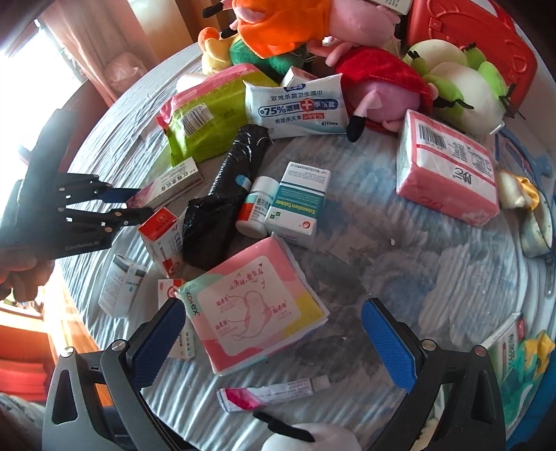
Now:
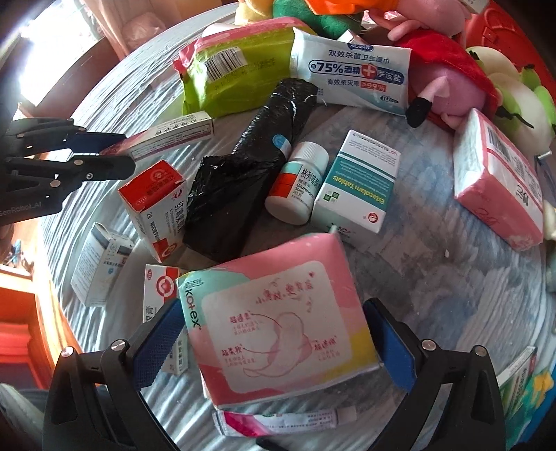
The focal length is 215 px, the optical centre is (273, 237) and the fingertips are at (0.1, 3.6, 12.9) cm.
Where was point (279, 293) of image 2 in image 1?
[243, 280]
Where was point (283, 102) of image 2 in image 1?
[241, 148]
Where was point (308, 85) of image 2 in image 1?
[260, 129]
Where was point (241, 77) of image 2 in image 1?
[210, 129]
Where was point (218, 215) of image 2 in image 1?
[204, 239]
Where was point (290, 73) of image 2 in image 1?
[247, 119]
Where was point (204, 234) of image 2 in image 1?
[197, 253]
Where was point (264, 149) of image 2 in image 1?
[230, 188]
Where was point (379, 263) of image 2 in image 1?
[329, 258]
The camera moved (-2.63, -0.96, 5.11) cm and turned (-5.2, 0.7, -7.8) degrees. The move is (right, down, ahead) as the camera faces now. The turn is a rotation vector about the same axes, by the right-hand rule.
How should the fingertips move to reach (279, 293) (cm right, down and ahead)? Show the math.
Match in image 1: (243, 280)
Lens distortion: small
Without the rotation = (243, 280) rotated by (5.2, -0.7, 7.8) degrees = (237, 256)
Parallax in x = 237 - 279 = -42 px
Pixels from centre = 237 - 273 = -36 px
Depth = (focal length * move right - pixels from centre * move ahead) / parallax = (215 * (-2.63) - (-36) * 5.11) / (-42) = (-565.45 - (-183.96)) / (-42) = -381.49 / (-42) = 9.1 cm
Right of the camera = (x - centre x) * depth / focal length = (279 - 273) * 9.1 / 215 = 0.3 cm
Down from the camera = (y - centre y) * depth / focal length = (293 - 237) * 9.1 / 215 = 2.4 cm
Offset = (right, down, depth) - fingertips = (0.3, 2.4, 9.1) - (0.1, 3.6, 12.9) = (0.2, -1.2, -3.8) cm
Between the fingers? no
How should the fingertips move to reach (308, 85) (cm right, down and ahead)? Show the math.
Match in image 1: (260, 129)
Lens distortion: too large to triangulate
Depth by eye ≈ 13.3 cm
Right of the camera ≈ 2.6 cm
Down from the camera ≈ -11.7 cm
Offset = (right, down, depth) - fingertips = (2.6, -11.7, 13.3) - (0.1, 3.6, 12.9) = (2.5, -15.3, 0.4) cm
Between the fingers? no
